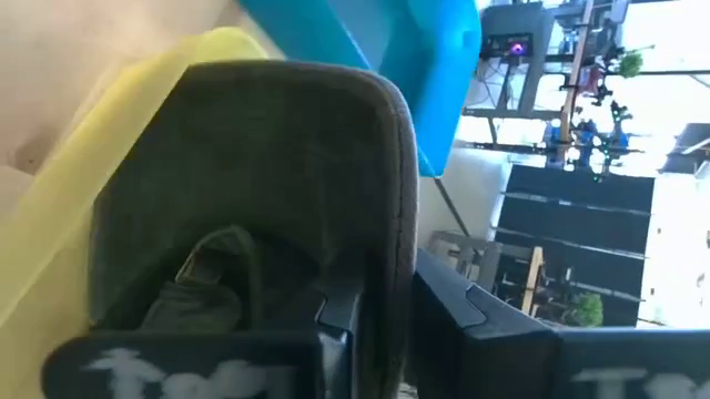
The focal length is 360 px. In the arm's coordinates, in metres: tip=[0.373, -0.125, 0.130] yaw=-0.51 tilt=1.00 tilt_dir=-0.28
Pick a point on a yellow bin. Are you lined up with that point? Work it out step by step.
Yellow bin: at (46, 228)
Spot straight below the gripper: (238, 230)
Offset right in the image: about -0.047 m
Offset up in the image: about 0.002 m
Image right, in the arm's axes = (cos(yaw), sin(yaw)) = (cos(-0.51), sin(-0.51)) = (0.873, -0.488)
Image up, in the arm's axes = (-sin(yaw), cos(yaw)) = (0.488, 0.873)
Move = offset right * image right + offset up * image up = -0.047 * (0.873, -0.488) + 0.002 * (0.488, 0.873) = (-0.040, 0.025) m
New position = tip + move = (0.373, -0.125) + (-0.040, 0.025) = (0.333, -0.100) m
Distance to move = sqrt((-0.040)^2 + 0.025^2) = 0.047 m
Lined up (within 0.02 m)? 0.047 >= 0.02, so no
